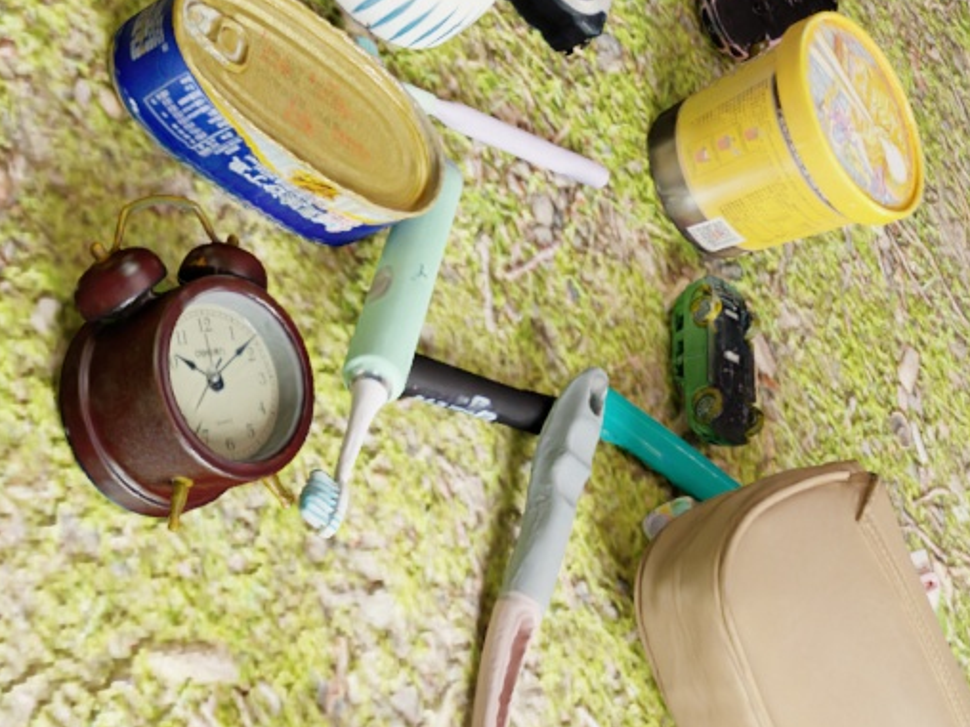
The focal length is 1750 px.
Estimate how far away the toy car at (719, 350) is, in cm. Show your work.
Endpoints: (706, 275), (719, 445)
Real span ≈ 8.9 cm
Span in the image = sqrt((719 - 706)^2 + (445 - 275)^2) = 170 px
Distance from the camera = focal length * real span / span in the image = 1750 * 8.9 / 170 = 91.6 cm
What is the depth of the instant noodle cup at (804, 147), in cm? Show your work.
Endpoints: (666, 213), (904, 94)
Real span ≈ 14.7 cm
Span in the image = sqrt((904 - 666)^2 + (213 - 94)^2) = 266 px
Distance from the camera = focal length * real span / span in the image = 1750 * 14.7 / 266 = 96.7 cm
